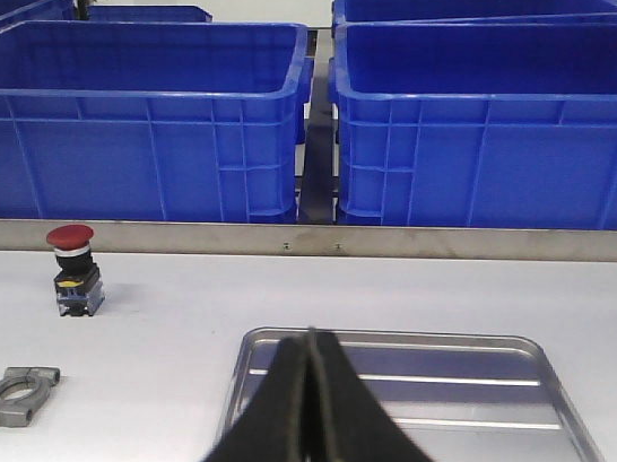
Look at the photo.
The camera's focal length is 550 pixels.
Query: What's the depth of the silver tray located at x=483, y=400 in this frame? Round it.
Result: 38 cm
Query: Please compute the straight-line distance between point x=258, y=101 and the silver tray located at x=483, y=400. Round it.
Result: 32 cm
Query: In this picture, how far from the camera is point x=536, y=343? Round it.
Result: 43 cm
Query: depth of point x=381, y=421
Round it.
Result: 8 cm
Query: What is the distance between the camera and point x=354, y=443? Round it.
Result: 8 cm
